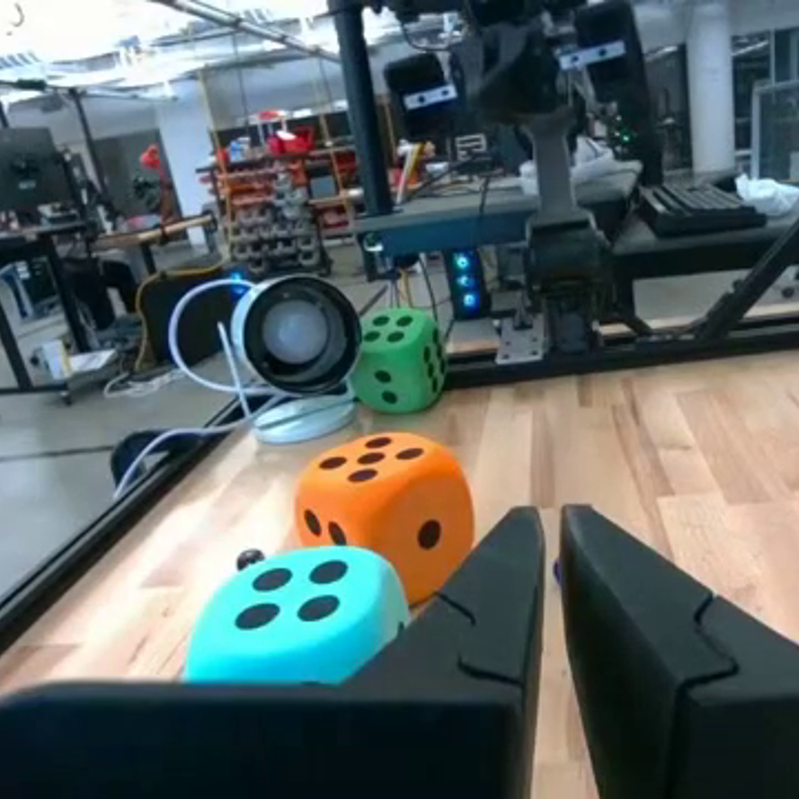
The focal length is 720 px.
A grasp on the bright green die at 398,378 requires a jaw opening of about 8.6 cm.
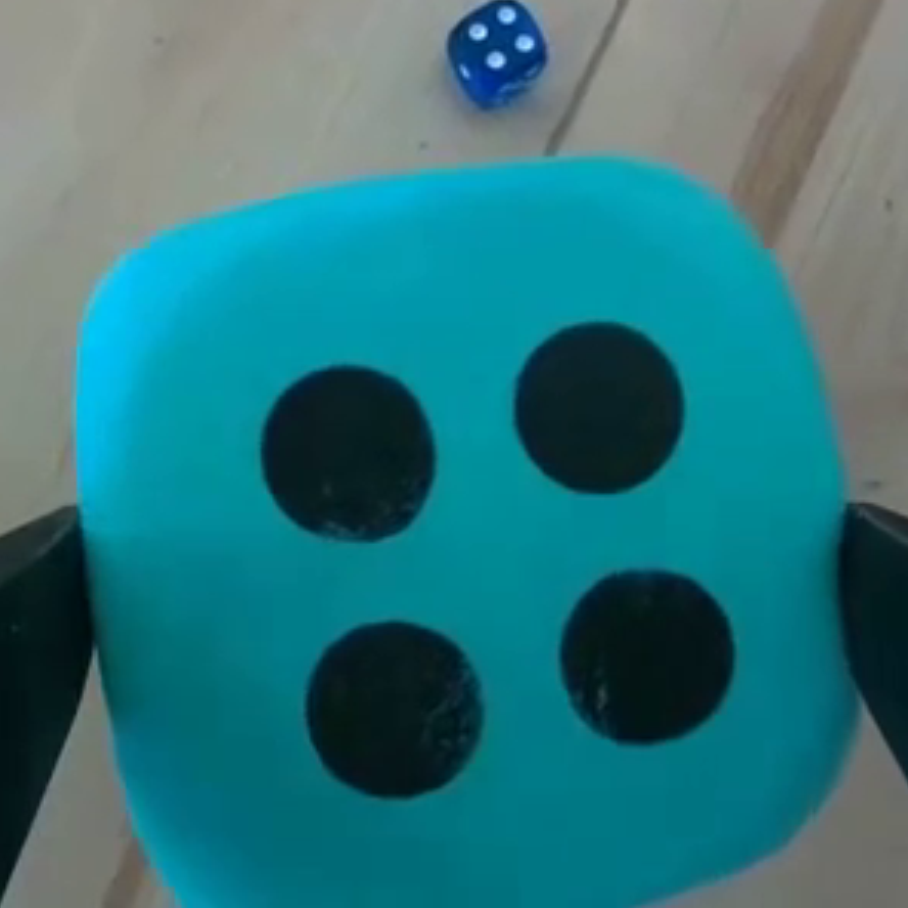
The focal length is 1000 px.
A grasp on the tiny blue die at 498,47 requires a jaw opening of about 1.6 cm.
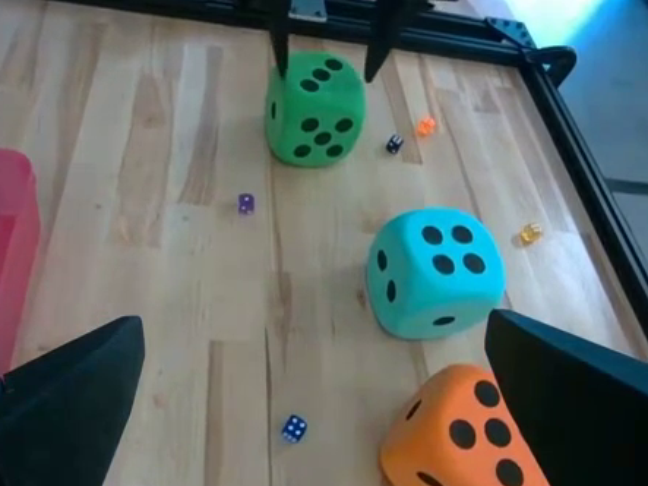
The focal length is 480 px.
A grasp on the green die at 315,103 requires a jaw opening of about 9.5 cm.
